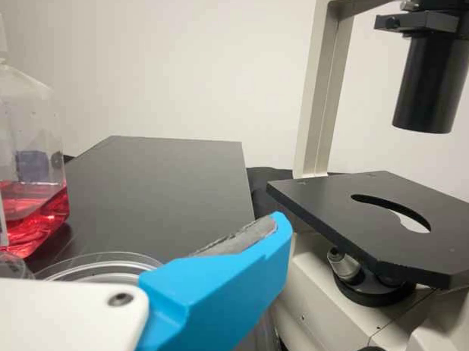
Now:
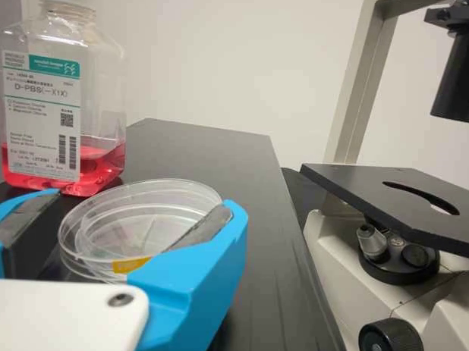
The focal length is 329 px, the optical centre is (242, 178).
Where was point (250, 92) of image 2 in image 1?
[221, 93]
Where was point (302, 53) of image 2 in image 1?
[270, 48]
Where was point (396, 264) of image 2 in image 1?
[371, 285]
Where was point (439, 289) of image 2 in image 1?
[416, 309]
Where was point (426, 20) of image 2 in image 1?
[376, 27]
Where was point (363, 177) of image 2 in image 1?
[332, 191]
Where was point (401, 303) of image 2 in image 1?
[378, 328]
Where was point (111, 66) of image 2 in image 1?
[33, 109]
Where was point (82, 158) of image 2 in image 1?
[9, 220]
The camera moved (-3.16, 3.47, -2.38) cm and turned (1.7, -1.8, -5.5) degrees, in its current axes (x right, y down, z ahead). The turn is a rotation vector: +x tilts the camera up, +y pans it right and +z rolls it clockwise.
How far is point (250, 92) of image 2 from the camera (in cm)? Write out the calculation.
Same point in image 1: (221, 93)
Lens distortion: small
Without the rotation = (221, 93) rotated by (-1.7, 1.8, 5.5) degrees = (239, 102)
Shift in x = 239 − 250 = -11 px
Pixels from centre = 239 − 242 = -3 px
Depth = (focal length × move right − pixels from centre × move ahead) ÷ shift = (329 × (-3.16) − (-3) × (-2.38)) ÷ (-11) = (-1039.64 − 7.14) ÷ (-11) = -1046.78 ÷ (-11) = 95.2 cm
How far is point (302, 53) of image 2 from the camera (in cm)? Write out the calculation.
Same point in image 1: (270, 48)
Lens distortion: small
Without the rotation = (270, 48) rotated by (-1.7, 1.8, 5.5) degrees = (292, 62)
Shift in x = 292 − 302 = -10 px
Pixels from centre = 292 − 242 = 50 px
Depth = (focal length × move right − pixels from centre × move ahead) ÷ shift = (329 × (-3.16) − 50 × (-2.38)) ÷ (-10) = (-1039.64 − (-119)) ÷ (-10) = -920.64 ÷ (-10) = 92.1 cm
